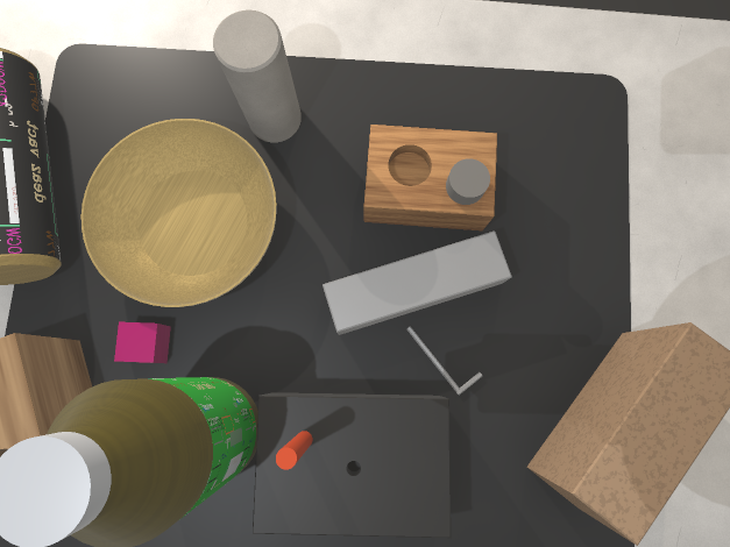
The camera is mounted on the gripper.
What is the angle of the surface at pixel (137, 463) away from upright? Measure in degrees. 26
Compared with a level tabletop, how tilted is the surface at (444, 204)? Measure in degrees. 1
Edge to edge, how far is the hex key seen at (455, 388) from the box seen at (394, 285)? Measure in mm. 8
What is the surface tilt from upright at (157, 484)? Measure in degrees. 27
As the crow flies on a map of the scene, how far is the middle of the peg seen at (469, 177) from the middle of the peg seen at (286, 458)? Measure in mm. 165
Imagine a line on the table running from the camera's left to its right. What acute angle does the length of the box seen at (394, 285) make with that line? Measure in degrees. 18
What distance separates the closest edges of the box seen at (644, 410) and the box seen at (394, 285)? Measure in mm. 74
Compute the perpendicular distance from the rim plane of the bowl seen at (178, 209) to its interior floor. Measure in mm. 27
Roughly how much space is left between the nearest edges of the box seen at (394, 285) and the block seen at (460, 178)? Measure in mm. 6
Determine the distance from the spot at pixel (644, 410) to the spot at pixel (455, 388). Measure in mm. 104
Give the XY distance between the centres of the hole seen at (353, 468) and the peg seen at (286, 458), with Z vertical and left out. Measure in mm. 29
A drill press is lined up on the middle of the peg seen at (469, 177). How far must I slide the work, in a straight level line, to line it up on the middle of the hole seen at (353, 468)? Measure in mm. 165
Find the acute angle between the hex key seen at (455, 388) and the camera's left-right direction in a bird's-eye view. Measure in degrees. 52
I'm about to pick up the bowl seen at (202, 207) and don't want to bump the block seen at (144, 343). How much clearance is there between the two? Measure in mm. 11
